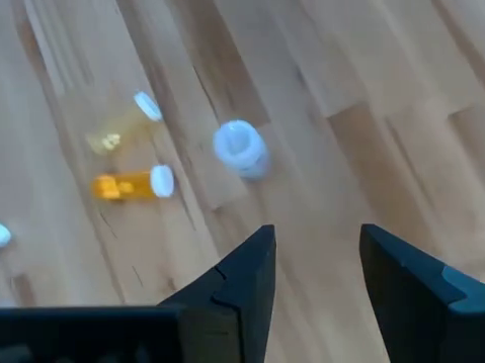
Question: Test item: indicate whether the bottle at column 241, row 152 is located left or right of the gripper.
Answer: left

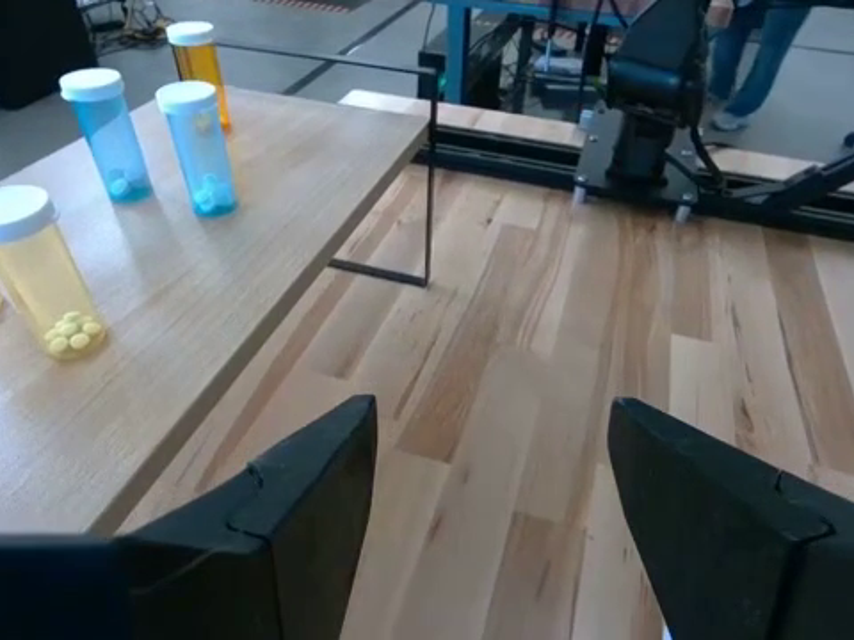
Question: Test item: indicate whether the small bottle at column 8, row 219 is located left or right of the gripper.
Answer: left

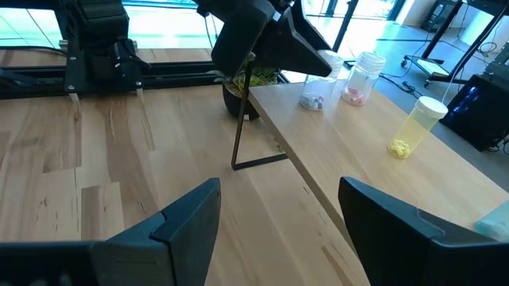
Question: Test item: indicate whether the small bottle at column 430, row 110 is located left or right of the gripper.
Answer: right

